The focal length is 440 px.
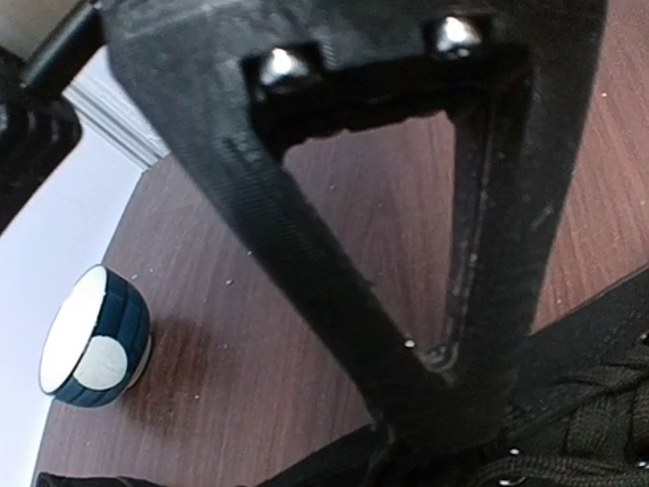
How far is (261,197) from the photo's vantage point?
0.05m

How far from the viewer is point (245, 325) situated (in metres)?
0.27

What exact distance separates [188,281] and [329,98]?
0.32 metres

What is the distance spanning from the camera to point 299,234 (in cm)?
5.7

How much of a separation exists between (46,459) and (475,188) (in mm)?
494

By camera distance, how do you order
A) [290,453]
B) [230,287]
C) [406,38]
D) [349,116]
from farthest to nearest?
[230,287] > [290,453] > [349,116] > [406,38]

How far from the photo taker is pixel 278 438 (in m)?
0.21

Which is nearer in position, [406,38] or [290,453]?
[406,38]

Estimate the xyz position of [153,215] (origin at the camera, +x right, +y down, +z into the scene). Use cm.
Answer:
(-19.8, -3.4, 49.2)

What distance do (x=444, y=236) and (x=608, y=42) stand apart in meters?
0.17

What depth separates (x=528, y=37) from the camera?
4.8 cm

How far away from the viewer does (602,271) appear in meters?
0.15

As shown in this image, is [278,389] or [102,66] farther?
[102,66]

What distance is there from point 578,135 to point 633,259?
0.431 ft

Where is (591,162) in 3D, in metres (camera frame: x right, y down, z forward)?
(0.127, -0.041, 0.184)

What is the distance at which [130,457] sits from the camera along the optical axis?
277 millimetres

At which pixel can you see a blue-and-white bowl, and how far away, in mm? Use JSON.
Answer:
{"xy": [97, 355], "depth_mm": 271}

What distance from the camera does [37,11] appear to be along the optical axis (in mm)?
64
